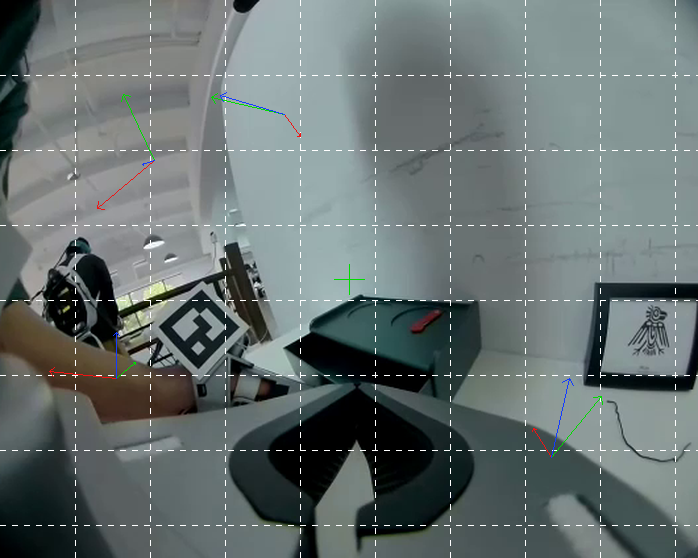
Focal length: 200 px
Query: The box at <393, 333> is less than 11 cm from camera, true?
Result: no
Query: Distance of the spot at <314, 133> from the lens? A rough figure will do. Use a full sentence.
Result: In camera coordinates, the spot at <314, 133> has a depth of 38 cm.
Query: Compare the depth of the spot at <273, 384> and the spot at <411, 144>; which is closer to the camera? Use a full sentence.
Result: Of the spot at <273, 384> and the spot at <411, 144>, the camera is closer to the spot at <273, 384>.
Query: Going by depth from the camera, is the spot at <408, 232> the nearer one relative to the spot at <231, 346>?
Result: no
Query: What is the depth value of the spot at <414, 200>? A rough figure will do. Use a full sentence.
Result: The spot at <414, 200> appears at a camera distance of 27 cm.
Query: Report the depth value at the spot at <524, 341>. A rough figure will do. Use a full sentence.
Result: In this image, the depth of the spot at <524, 341> is roughly 20 cm.
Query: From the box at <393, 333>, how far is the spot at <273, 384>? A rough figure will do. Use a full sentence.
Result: Between the box at <393, 333> and the spot at <273, 384>, the distance is 16 cm.
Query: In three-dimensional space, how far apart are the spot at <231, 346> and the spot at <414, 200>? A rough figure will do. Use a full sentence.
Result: The actual distance between the spot at <231, 346> and the spot at <414, 200> is close to 29 cm.
